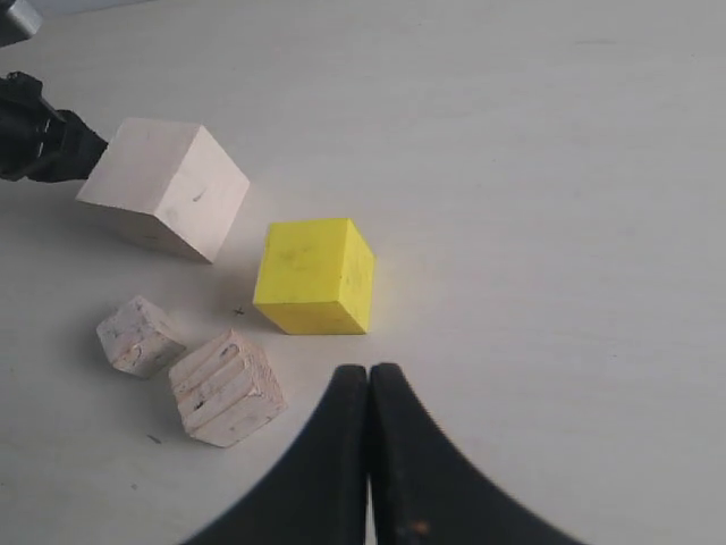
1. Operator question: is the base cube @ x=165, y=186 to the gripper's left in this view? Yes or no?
Yes
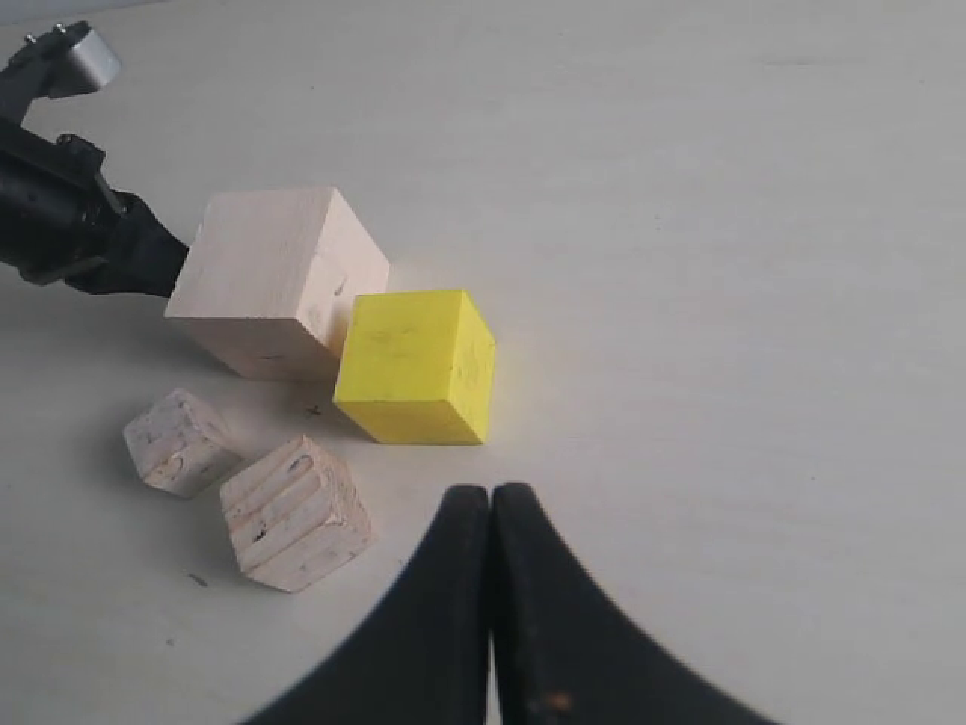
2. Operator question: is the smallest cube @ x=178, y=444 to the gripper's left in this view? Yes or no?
Yes
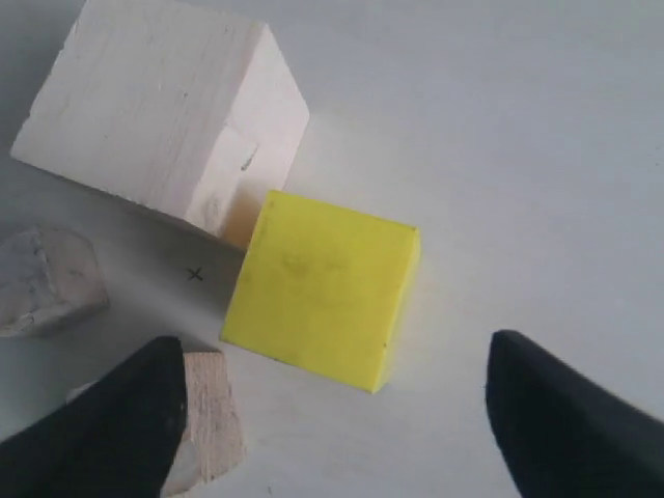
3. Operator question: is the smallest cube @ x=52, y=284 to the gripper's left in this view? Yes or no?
Yes
